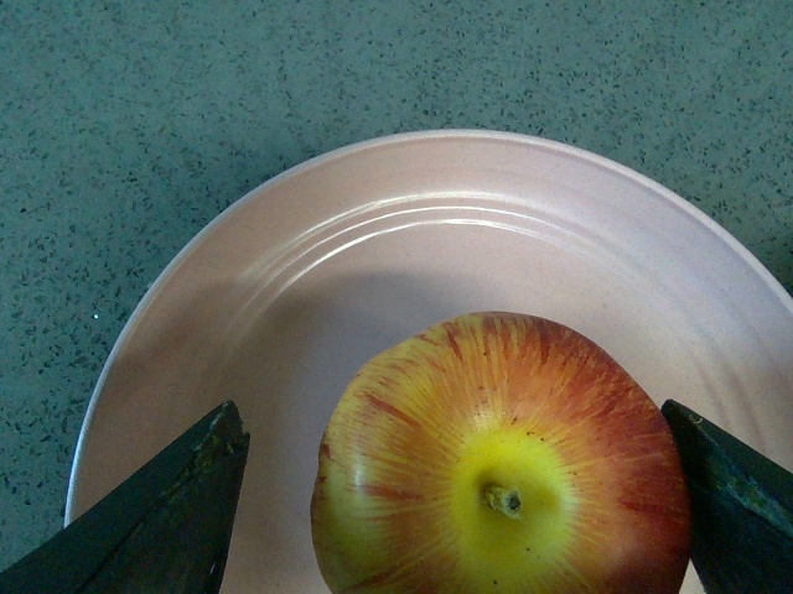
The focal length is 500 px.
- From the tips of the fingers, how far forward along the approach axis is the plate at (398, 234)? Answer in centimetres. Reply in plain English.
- The axial distance from the jaws to the plate at (398, 234) is 7.4 centimetres.
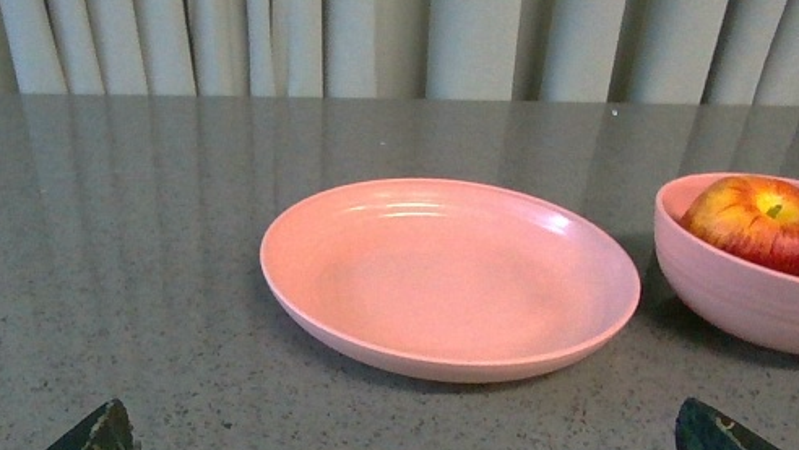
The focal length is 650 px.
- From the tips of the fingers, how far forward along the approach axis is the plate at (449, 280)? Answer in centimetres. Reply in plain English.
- The axial distance from the jaws to the plate at (449, 280) is 23.4 centimetres.
